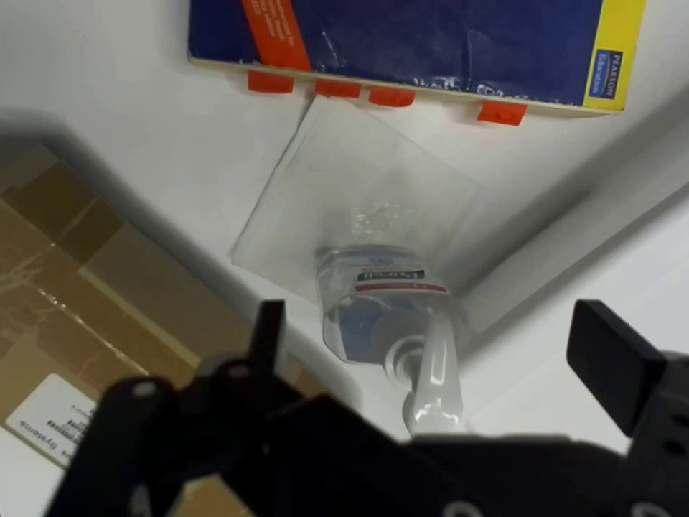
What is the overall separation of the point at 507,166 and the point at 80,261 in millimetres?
262

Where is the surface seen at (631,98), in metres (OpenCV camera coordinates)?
(0.183, -0.102, 0.342)

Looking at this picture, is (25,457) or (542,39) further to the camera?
(25,457)

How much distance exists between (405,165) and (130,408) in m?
0.27

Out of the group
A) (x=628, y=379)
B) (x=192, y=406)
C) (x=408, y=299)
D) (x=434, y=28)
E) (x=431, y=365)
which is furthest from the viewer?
(x=434, y=28)

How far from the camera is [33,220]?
261 millimetres

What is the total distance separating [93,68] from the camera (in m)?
0.30

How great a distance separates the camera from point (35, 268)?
0.880 ft

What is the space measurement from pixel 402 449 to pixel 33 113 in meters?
0.31

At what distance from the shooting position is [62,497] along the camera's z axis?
0.08 metres

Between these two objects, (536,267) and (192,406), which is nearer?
(192,406)

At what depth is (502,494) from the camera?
0.276ft

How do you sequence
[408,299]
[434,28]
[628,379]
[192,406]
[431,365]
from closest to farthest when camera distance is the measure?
[192,406] → [628,379] → [431,365] → [408,299] → [434,28]

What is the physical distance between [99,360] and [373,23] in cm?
23.5

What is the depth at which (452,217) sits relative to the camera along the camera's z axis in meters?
0.35

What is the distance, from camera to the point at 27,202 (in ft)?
0.86

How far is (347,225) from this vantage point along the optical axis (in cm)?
34.4

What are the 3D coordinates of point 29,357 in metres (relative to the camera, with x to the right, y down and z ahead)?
(-0.175, 0.055, 0.287)

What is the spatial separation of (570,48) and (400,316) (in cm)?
17.7

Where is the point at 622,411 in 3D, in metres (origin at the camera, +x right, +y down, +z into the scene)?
(0.070, 0.038, 0.135)

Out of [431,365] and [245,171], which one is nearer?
[431,365]

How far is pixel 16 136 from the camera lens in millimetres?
306

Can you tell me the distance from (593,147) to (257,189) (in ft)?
0.72
